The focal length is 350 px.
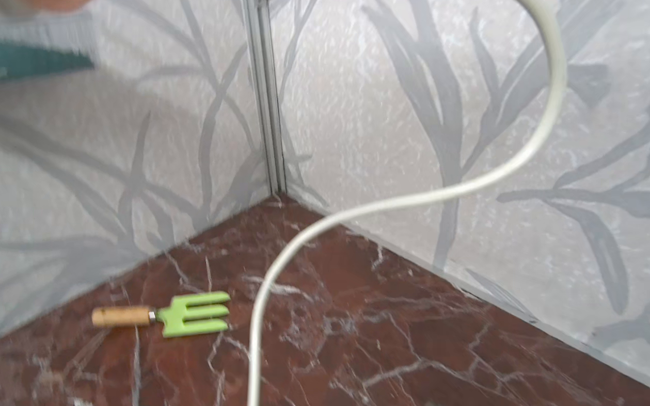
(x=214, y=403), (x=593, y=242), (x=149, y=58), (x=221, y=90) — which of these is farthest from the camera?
(x=221, y=90)

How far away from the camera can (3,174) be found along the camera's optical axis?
0.445 m

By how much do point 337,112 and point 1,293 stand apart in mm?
604

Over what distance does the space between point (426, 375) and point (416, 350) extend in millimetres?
32

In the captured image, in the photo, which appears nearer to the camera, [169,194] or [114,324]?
[114,324]

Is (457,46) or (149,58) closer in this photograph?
(457,46)

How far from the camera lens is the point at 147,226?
2.033 feet

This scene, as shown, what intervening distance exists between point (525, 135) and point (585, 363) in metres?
0.250

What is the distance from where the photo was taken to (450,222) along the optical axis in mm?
541

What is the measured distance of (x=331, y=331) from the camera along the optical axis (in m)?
0.458

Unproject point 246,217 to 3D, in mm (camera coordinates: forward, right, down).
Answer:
(692, -164, 28)

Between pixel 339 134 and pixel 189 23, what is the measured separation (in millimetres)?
308

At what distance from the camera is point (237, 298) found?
0.509 m

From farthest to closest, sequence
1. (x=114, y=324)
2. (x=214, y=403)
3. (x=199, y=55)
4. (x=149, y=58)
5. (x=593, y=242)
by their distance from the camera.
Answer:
(x=199, y=55)
(x=149, y=58)
(x=114, y=324)
(x=593, y=242)
(x=214, y=403)

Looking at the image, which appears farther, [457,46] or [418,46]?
[418,46]

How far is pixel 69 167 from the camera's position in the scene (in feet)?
1.651

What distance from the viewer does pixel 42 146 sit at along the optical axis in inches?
18.54

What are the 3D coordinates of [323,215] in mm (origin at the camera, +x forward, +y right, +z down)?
(683, -7, 25)

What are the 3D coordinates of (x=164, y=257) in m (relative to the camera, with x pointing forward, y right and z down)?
(0.594, -0.291, 0.092)

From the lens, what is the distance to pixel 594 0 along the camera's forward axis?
14.04 inches

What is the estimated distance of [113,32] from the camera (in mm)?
499

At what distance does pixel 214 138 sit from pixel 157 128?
0.112 meters

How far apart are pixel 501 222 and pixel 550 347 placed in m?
0.149
